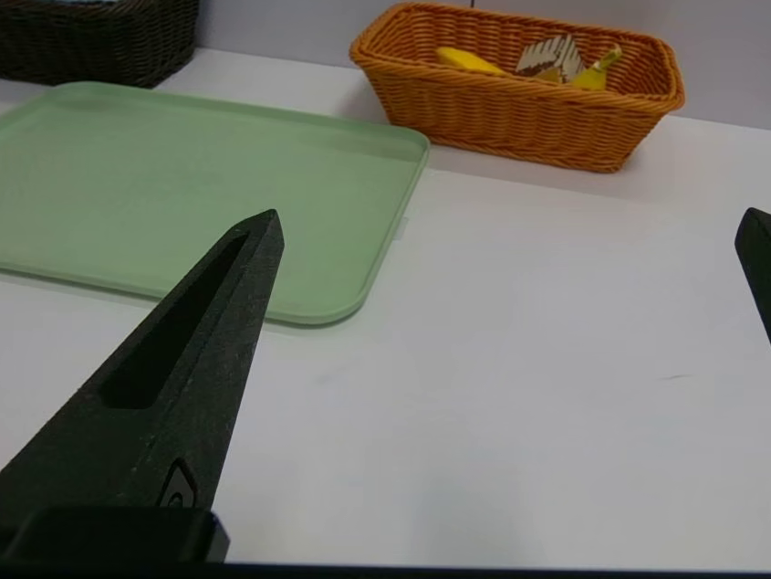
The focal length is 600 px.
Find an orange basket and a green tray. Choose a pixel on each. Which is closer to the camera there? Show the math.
Orange basket: at (526, 119), depth ≈ 51.8 cm
Green tray: at (88, 192), depth ≈ 45.5 cm
Compare the depths: 45.5 < 51.8
Closer: green tray
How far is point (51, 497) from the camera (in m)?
0.07
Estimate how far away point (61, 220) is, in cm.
42.4
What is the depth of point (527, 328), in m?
0.38
